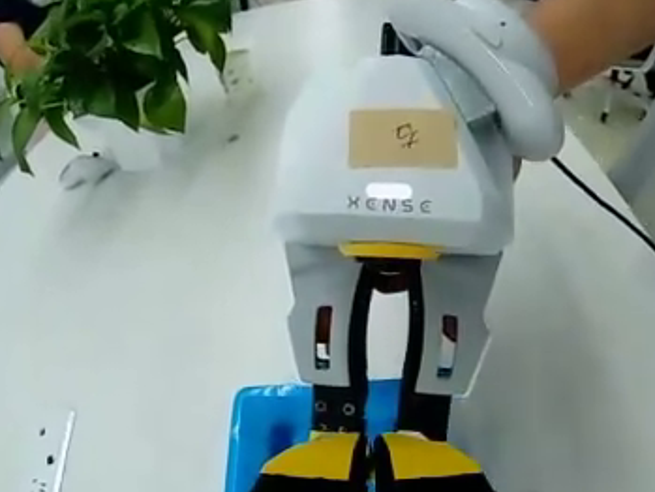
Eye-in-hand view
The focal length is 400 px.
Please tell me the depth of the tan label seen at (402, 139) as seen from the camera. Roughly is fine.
9 centimetres
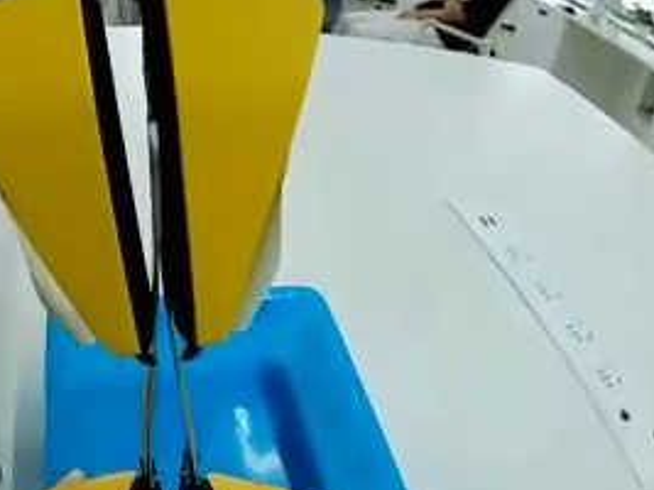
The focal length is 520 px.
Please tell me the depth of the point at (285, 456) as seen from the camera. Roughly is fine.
22 centimetres
